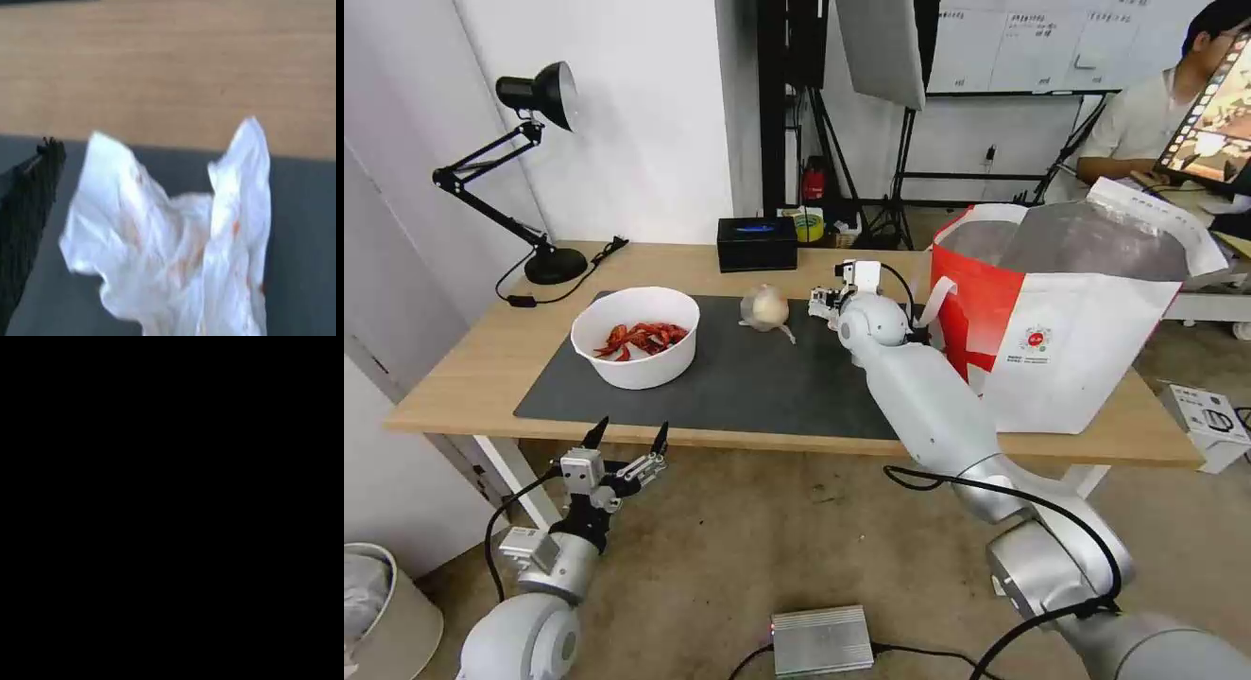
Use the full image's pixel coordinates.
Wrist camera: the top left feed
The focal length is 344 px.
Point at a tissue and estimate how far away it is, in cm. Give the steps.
Pixel: (177, 259)
Opposite edges: (60, 248), (266, 247)
Apparent size = √((266 - 60)² + (248 - 247)²) = 206 px
True size ≈ 9.8 cm
Distance = focal length · true size / apparent size = 344 · 9.8 / 206 = 16.4 cm
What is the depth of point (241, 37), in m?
0.28
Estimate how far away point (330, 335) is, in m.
0.16
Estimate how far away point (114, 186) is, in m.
0.18
